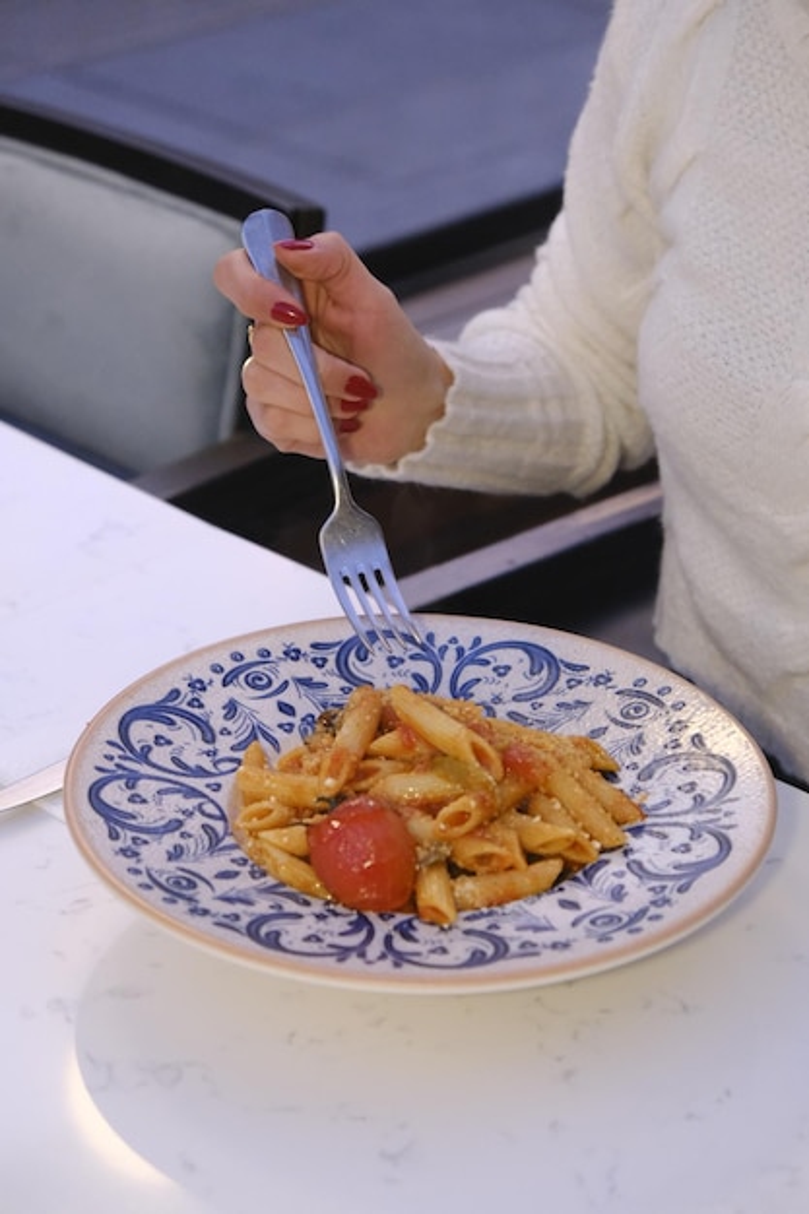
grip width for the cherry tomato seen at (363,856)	4.2 centimetres
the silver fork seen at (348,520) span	19.0 centimetres
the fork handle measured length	13.1 centimetres
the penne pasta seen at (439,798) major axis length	14.9 centimetres
